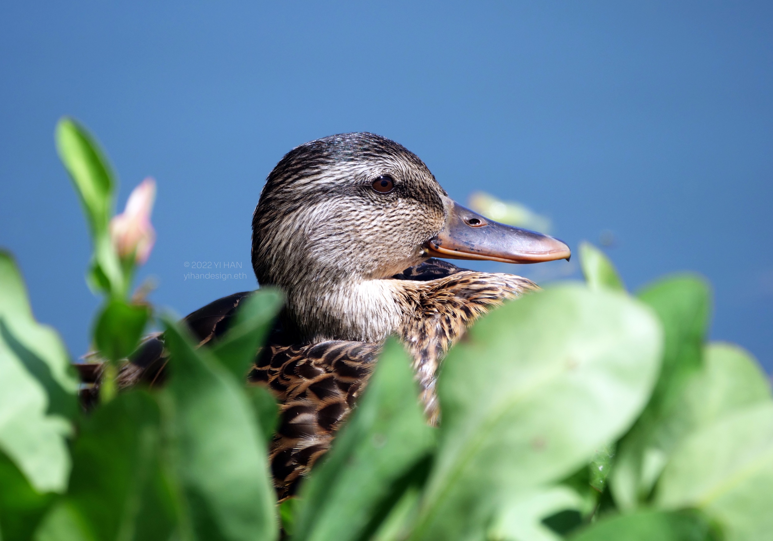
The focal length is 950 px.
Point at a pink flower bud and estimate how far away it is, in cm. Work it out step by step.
Location: (135, 224)
Endpoints: (127, 257), (147, 177)
Span in pixels = √((147 - 127)² + (257 - 177)²) = 82 px
Real span ≈ 3.0 cm
Distance from the camera = focal length · real span / span in pixels = 950 · 3.0 / 82 = 34.8 cm
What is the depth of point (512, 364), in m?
0.33
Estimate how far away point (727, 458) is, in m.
0.34
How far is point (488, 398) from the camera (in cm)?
33.4
